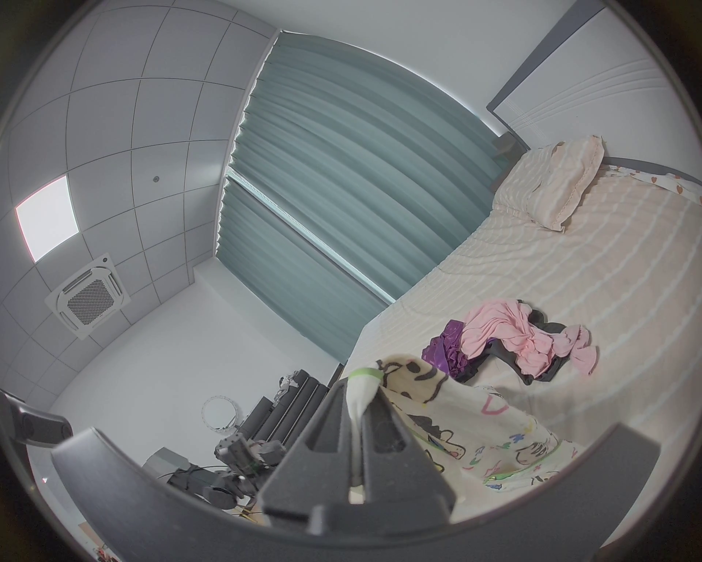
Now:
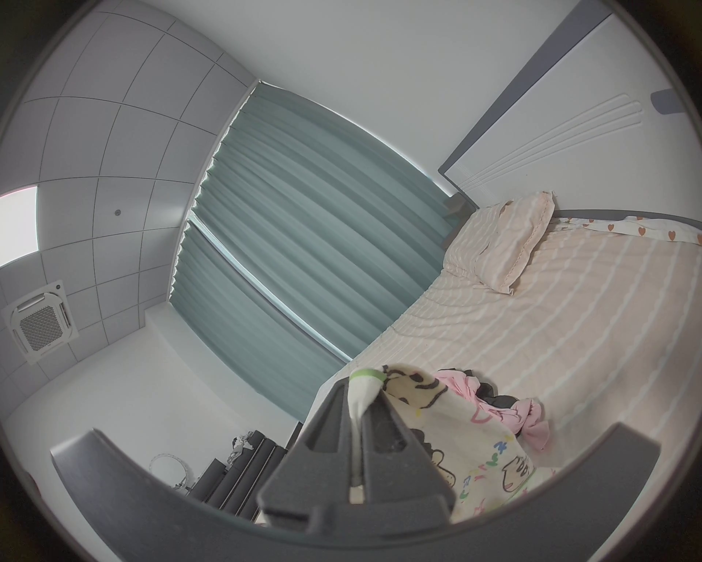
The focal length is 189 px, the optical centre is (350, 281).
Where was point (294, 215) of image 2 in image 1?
[335, 158]
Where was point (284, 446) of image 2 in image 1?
[326, 384]
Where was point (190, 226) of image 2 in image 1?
[229, 182]
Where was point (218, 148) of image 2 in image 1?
[247, 101]
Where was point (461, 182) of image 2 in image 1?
[512, 120]
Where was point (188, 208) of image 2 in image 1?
[225, 164]
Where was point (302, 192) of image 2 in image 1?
[342, 134]
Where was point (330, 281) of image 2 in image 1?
[375, 224]
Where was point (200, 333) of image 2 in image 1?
[247, 283]
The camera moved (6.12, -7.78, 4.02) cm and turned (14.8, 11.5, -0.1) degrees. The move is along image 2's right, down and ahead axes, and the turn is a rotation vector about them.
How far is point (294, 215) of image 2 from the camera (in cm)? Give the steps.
Same point in image 1: (335, 158)
Lens distortion: too large to triangulate
Depth by eye ≈ 160.2 cm
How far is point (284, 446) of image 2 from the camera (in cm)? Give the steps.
Same point in image 1: (326, 384)
Lens distortion: too large to triangulate
Depth by eye ≈ 200.3 cm
